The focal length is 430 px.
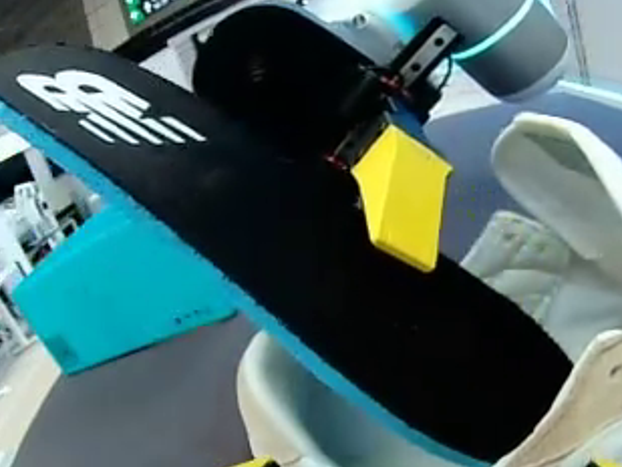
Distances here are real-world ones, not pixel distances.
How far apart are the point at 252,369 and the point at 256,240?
5.1cm

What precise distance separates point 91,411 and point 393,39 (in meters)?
0.448

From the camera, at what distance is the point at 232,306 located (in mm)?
436

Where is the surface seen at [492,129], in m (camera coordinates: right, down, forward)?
(0.315, -0.198, 0.710)

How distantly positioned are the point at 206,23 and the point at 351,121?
7756 millimetres

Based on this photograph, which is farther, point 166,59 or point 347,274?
point 166,59

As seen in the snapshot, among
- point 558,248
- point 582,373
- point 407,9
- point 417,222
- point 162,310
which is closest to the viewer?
point 582,373

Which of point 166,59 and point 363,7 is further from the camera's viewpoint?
point 166,59

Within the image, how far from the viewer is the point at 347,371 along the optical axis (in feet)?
0.292

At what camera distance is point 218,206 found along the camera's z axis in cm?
10.1

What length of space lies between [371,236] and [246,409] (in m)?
0.068

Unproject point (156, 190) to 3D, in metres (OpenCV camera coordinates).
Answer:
(-0.036, -0.011, 0.094)

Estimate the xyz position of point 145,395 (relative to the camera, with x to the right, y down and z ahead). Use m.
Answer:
(-0.170, 0.146, 0.376)

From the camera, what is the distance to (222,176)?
109 millimetres

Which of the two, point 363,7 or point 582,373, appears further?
point 363,7

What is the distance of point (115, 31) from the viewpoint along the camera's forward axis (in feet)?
21.646

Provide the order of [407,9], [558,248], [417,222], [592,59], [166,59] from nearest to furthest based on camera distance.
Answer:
[417,222]
[558,248]
[407,9]
[592,59]
[166,59]

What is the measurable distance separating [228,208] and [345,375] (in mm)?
48

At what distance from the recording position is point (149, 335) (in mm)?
457

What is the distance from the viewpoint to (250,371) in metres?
0.129

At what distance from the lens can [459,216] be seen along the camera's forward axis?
1.430ft

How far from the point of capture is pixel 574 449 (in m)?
0.090

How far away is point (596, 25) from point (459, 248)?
4.725m
